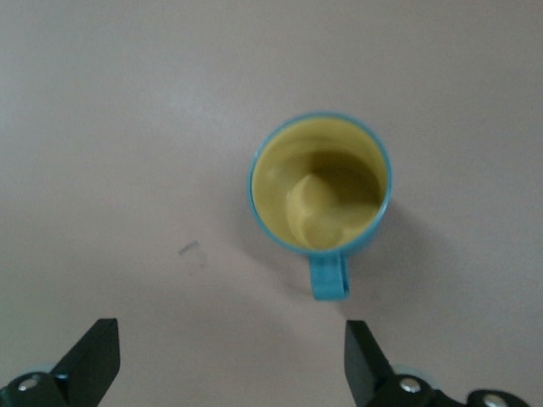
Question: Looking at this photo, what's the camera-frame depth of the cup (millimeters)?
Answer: 312 mm

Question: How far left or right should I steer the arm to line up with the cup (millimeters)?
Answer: 62 mm right

